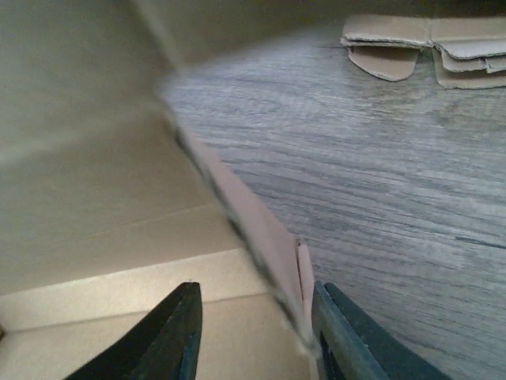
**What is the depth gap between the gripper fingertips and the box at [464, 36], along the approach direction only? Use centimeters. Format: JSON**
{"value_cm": 15.9}

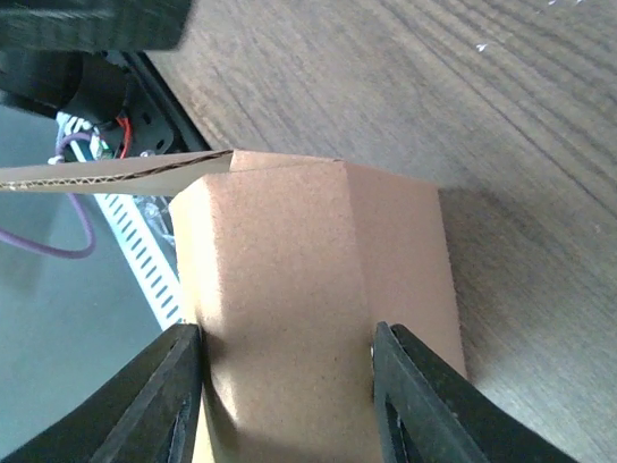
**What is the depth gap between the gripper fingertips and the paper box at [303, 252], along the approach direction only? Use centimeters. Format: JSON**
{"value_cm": 0.7}

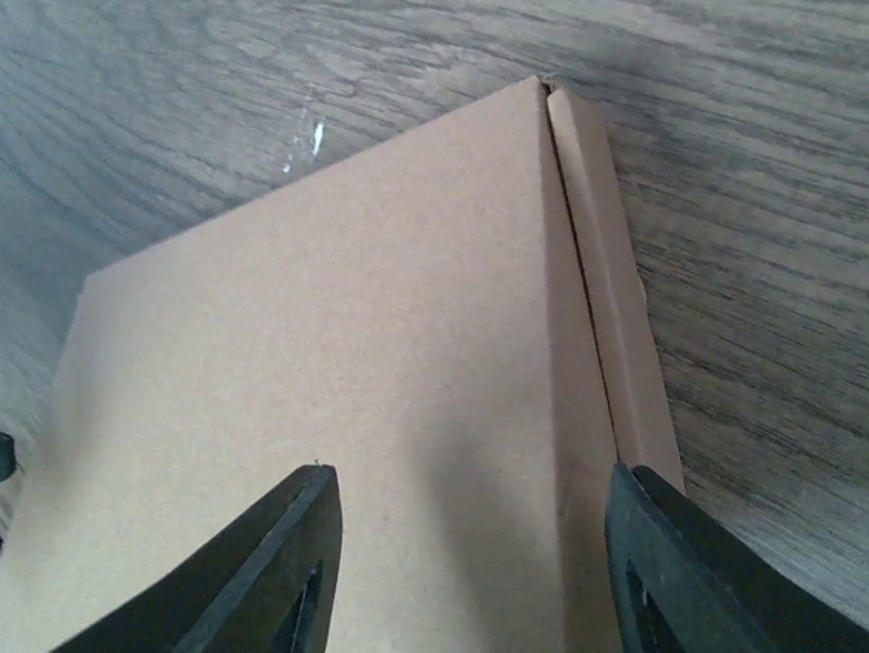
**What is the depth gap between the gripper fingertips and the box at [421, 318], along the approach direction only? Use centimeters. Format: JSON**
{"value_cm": 3.6}

